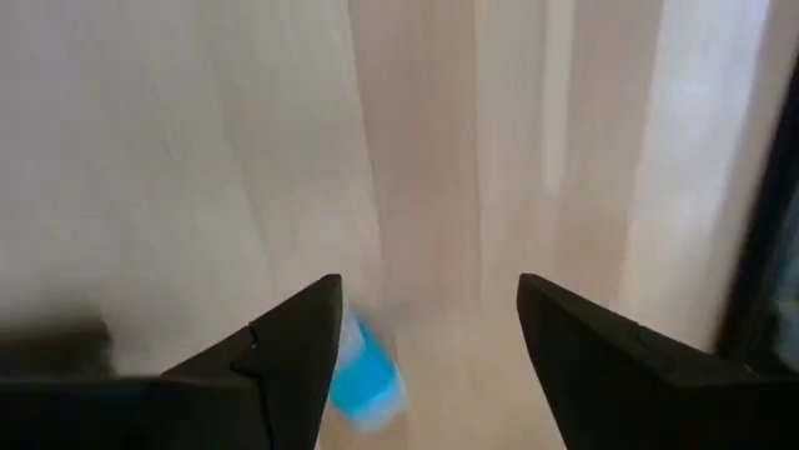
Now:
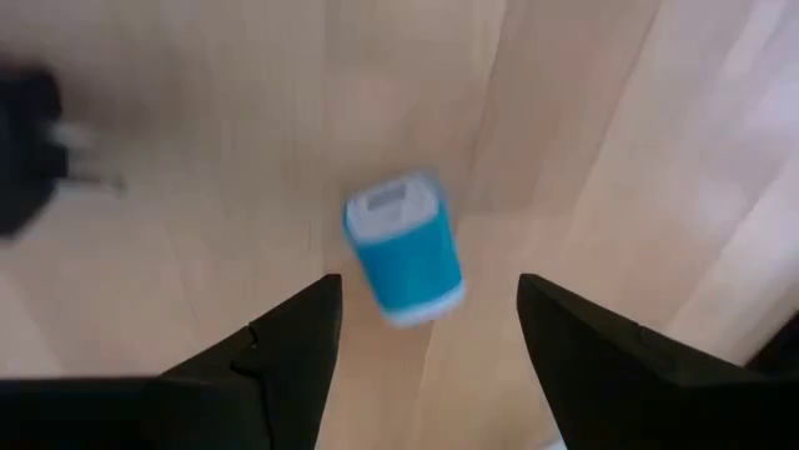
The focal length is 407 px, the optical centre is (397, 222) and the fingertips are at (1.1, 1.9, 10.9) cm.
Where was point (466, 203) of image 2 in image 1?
[393, 318]
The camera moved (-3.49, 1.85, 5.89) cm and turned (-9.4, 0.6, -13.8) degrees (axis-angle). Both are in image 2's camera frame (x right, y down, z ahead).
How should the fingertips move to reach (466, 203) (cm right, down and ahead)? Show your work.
Same point in image 1: (393, 318)
Lens distortion: small
Without the rotation = (393, 318) rotated by (9.4, -0.6, 13.8) degrees = (375, 246)
Shift in x = 375 − 466 = -91 px
Pixels from centre = 375 − 397 = -22 px
Depth = (focal length × move right − pixels from centre × move ahead) / shift = (407 × (-3.49) − (-22) × 5.89) / (-91) = (-1420.43 − (-129.58)) / (-91) = -1290.85 / (-91) = 14.2 cm
Right of the camera = (x − centre x) × depth / focal length = (466 − 397) × 14.2 / 407 = 2.4 cm
Down from the camera = (y − centre y) × depth / focal length = (203 − 222) × 14.2 / 407 = -0.7 cm
From the fingertips = (right, down, depth) − fingertips = (2.4, -0.7, 14.2) − (1.1, 1.9, 10.9) = (1.3, -2.6, 3.3) cm
Would the fingertips close on that exact spot? no
